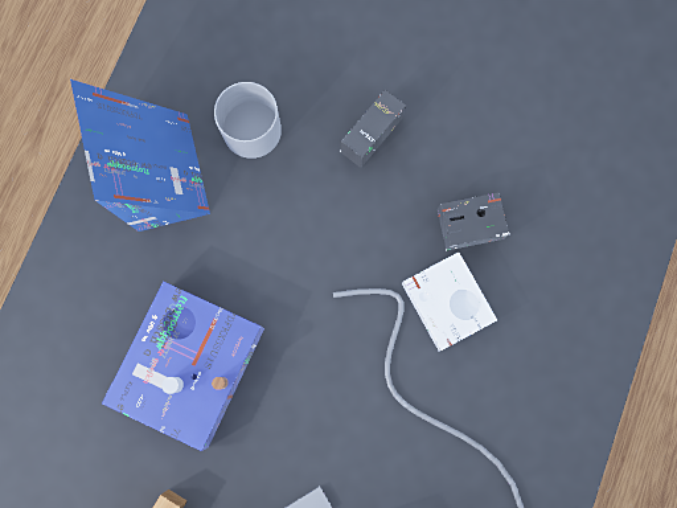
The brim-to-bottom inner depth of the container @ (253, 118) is 57mm.
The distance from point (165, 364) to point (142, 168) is 228mm.
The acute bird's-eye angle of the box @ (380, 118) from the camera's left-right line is 51°.
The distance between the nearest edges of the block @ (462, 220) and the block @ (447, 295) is 8mm.
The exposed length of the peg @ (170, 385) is 27mm.
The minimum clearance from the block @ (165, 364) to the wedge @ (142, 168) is 78mm.
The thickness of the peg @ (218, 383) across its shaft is 14mm.
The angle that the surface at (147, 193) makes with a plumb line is 30°.
